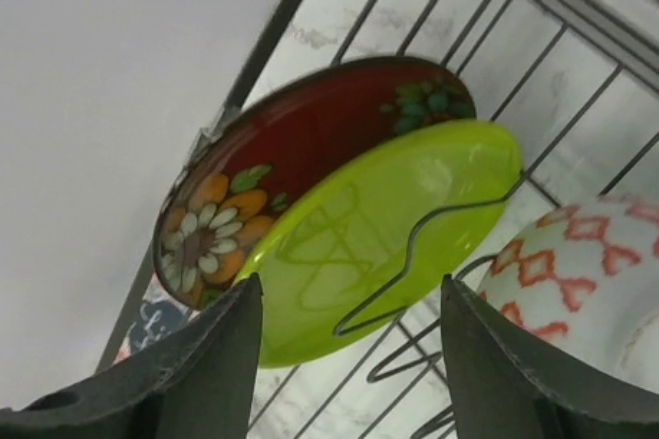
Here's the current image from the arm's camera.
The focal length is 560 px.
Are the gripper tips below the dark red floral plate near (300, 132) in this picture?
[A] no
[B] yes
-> B
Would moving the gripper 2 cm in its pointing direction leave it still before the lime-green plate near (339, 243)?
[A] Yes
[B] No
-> A
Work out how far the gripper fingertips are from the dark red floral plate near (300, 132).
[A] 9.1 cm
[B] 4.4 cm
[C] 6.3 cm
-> A
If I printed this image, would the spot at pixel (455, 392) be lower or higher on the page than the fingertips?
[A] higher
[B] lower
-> B
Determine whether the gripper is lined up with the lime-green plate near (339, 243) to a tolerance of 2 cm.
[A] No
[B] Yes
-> A
